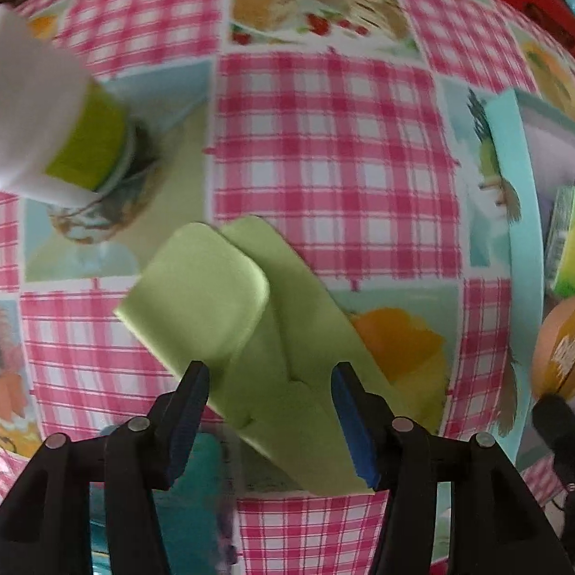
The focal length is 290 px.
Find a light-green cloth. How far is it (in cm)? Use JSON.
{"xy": [234, 300], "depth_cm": 12.5}
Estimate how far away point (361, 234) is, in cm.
12.7
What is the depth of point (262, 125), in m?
0.123
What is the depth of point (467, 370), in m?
0.132
